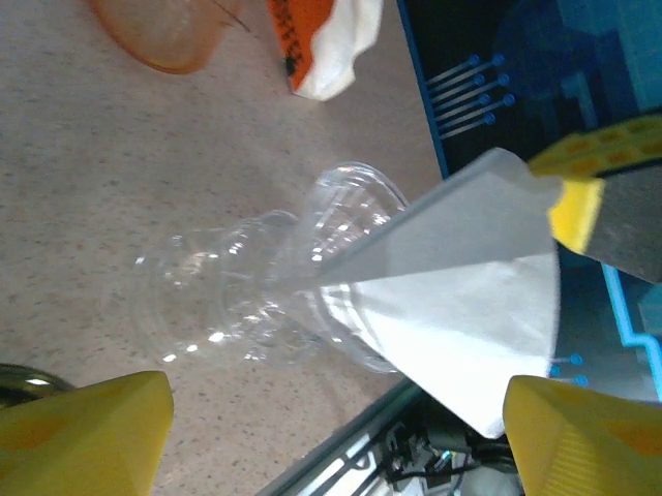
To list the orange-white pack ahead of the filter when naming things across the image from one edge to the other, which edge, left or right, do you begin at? left
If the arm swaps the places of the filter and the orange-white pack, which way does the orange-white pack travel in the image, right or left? right
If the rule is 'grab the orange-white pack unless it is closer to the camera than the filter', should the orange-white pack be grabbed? yes
